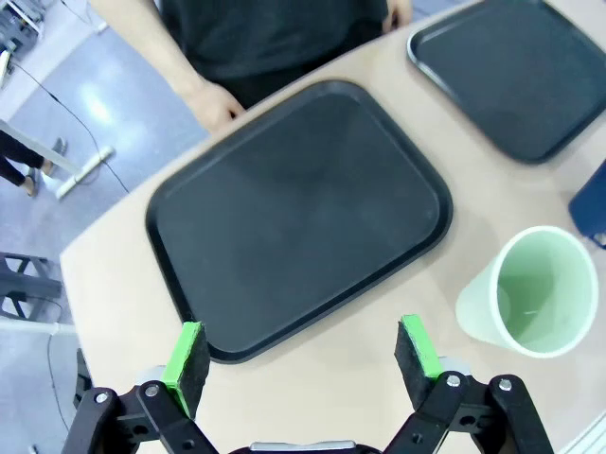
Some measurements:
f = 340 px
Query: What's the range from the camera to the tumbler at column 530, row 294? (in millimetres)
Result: 273 mm
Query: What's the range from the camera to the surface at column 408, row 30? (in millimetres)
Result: 450 mm
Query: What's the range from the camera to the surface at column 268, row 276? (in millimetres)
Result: 390 mm
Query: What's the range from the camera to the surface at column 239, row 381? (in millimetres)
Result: 369 mm
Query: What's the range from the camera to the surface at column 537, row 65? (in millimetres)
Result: 384 mm
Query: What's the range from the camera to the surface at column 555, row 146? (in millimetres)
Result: 348 mm
